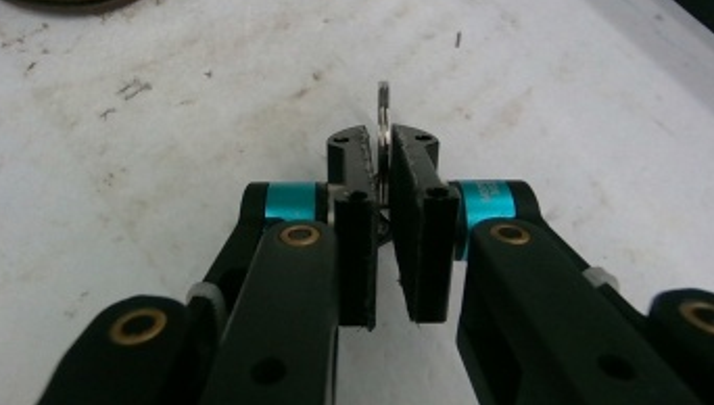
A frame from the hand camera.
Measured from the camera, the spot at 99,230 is 11.0 cm away.
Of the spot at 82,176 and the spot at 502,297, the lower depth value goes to the spot at 502,297.
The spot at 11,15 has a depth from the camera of 12.7 cm.
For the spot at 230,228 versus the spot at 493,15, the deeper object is the spot at 493,15.
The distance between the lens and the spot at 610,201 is 12.0 cm.
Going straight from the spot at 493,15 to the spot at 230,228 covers 9.9 cm.
